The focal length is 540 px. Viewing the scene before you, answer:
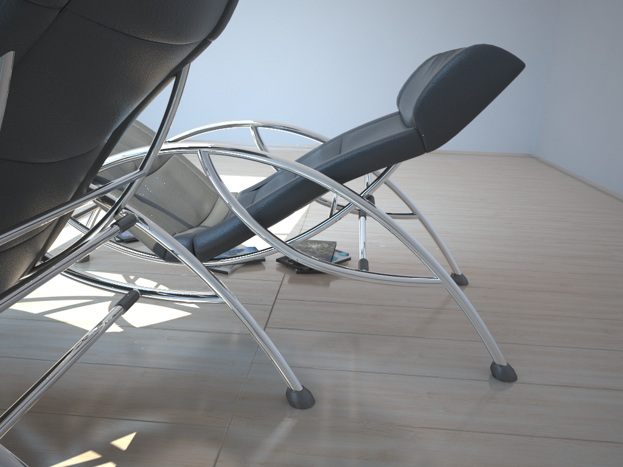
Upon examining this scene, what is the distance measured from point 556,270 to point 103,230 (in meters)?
2.13

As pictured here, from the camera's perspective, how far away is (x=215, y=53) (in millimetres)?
6129

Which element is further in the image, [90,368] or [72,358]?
[90,368]

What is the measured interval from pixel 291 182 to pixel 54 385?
0.88 metres

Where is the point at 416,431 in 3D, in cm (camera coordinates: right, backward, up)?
(27, -137, -50)

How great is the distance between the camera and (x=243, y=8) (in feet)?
19.6

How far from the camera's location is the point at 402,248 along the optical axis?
2.81m

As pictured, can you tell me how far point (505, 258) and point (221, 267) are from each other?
141 centimetres

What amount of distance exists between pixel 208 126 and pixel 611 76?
3622mm

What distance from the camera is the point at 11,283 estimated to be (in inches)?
44.6

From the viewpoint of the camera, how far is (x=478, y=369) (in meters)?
1.67

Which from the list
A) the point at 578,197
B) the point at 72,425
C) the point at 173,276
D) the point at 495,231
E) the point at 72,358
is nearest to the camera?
the point at 72,358

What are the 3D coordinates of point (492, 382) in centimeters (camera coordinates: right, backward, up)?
(54, -160, -44)

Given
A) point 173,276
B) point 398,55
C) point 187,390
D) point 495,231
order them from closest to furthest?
1. point 187,390
2. point 173,276
3. point 495,231
4. point 398,55

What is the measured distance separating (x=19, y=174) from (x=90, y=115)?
139 millimetres

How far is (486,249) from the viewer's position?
9.29ft

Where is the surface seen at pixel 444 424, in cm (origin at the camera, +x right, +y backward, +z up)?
(35, -141, -50)

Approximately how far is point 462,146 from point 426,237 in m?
3.51

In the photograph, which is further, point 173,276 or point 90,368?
point 173,276

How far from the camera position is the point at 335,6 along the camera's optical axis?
5878mm

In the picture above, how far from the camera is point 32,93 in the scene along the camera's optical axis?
0.69 meters

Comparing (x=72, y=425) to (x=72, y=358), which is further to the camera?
(x=72, y=425)

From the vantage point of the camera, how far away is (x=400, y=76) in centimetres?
603
